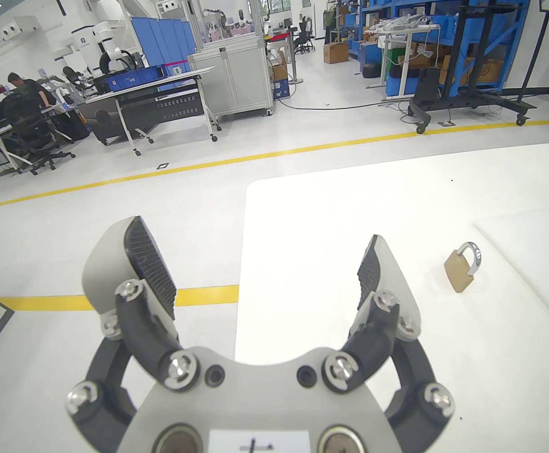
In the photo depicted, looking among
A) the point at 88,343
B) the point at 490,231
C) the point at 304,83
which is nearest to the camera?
the point at 490,231

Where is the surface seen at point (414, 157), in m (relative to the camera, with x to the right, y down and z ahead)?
(1.143, -0.564, 1.779)

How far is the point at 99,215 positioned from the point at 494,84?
4293 mm

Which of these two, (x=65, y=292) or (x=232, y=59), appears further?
(x=232, y=59)

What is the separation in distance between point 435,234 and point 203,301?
1072 millimetres

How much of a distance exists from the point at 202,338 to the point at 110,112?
3442 millimetres

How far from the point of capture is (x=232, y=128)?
2844 millimetres

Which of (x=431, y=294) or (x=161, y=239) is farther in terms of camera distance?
(x=161, y=239)

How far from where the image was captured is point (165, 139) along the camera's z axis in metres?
2.956

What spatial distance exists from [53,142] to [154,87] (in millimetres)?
2236

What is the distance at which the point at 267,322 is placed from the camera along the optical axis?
0.284 metres

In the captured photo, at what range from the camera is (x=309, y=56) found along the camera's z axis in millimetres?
5807

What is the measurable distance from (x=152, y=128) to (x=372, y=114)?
3268 mm

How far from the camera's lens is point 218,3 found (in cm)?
248.2

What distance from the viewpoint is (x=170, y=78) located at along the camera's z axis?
2228 millimetres

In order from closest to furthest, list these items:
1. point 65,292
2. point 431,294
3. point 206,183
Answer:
point 431,294
point 65,292
point 206,183

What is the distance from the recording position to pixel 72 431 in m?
0.782

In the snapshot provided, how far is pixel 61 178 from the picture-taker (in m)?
2.620

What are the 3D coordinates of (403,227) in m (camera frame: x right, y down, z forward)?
(0.212, 0.002, 0.364)

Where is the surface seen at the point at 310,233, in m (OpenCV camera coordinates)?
(0.062, 0.012, 0.380)

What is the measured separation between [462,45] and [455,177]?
8.939 ft

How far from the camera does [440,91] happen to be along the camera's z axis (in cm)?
224.5
